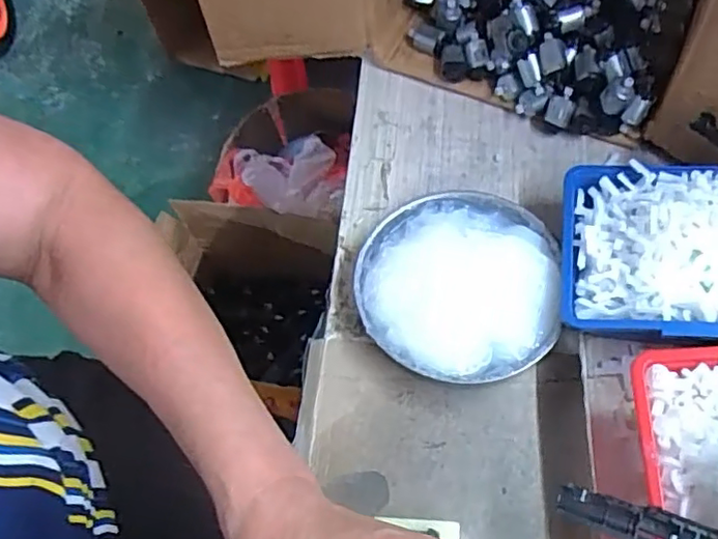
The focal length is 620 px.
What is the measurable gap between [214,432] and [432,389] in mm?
148

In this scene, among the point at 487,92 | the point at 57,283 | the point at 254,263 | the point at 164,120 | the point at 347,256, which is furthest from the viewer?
the point at 164,120

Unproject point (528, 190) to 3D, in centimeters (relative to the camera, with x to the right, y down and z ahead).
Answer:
(12.7, -5.9, 45.2)

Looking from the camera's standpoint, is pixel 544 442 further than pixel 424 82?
No

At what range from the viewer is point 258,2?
1.565ft

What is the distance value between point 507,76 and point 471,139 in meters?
0.054

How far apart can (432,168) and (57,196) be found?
0.795ft

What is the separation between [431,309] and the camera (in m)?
0.379

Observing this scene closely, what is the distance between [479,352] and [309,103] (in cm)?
83.9

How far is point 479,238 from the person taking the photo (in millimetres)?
399

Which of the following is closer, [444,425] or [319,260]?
[444,425]

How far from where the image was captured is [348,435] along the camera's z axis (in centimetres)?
36.9

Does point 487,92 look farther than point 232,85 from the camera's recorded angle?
No

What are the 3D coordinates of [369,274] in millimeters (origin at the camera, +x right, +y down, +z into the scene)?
(8, 4, 399)

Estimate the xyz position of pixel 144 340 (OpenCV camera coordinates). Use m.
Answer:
(-0.097, 0.034, 0.308)

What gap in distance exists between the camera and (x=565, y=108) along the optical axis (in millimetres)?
459

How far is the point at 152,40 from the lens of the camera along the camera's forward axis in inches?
60.57

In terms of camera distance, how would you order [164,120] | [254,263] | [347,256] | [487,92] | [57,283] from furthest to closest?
[164,120] > [254,263] > [487,92] > [347,256] > [57,283]

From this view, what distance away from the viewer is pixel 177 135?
144.2 centimetres

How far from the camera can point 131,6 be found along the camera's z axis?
1564 millimetres

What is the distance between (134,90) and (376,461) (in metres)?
1.382

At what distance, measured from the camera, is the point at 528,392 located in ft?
1.223

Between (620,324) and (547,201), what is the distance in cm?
13.3
